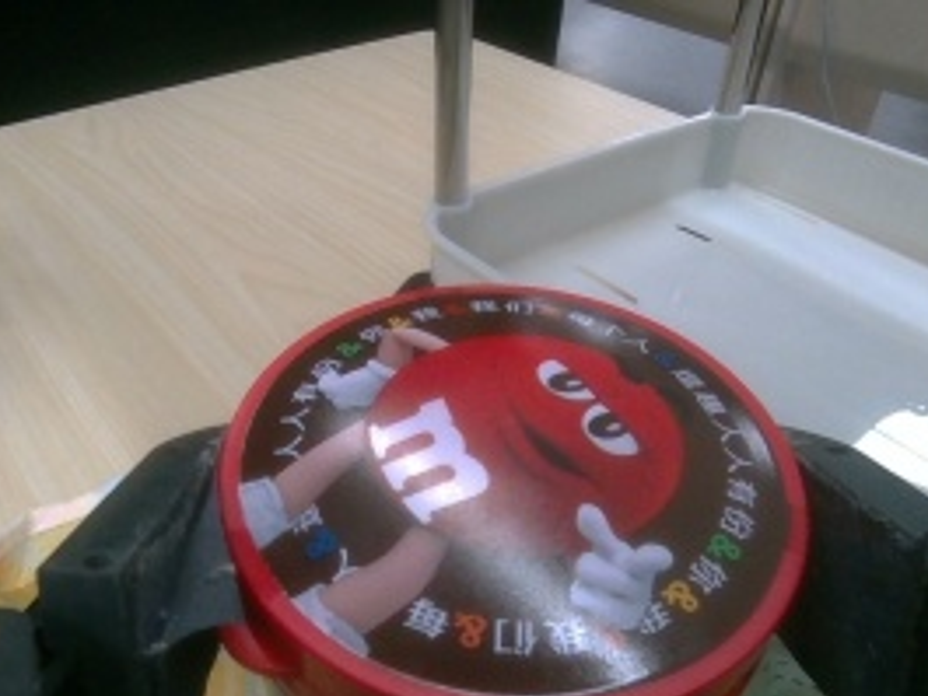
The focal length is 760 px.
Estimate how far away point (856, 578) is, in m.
0.076
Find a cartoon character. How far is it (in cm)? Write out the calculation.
Location: (523, 445)
Opposite edges: (243, 503), (682, 463)
Apparent size = √((682 − 243)² + (503 − 463)²) = 441 px
True size ≈ 4.6 cm
Depth = focal length × true size ÷ apparent size = 760 × 4.6 ÷ 441 = 7.9 cm
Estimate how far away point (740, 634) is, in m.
0.067
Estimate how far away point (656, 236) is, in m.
0.349
